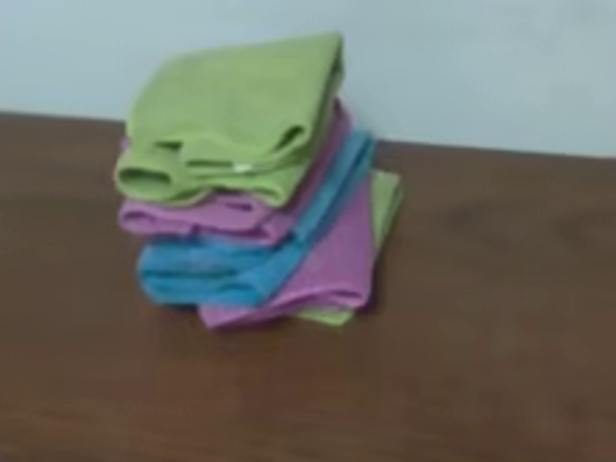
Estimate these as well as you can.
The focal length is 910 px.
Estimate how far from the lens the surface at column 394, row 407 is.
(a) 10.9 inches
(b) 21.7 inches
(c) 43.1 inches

(b)

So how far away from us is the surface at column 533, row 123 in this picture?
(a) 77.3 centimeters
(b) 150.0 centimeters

(a)

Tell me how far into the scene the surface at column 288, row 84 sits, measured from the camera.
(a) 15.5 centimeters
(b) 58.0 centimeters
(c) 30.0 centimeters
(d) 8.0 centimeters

(b)

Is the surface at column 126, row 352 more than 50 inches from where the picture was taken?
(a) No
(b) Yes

(a)

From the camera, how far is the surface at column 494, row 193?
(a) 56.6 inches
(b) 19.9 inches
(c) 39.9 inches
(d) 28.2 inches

(d)

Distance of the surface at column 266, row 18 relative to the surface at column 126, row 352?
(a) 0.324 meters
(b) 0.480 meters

(a)

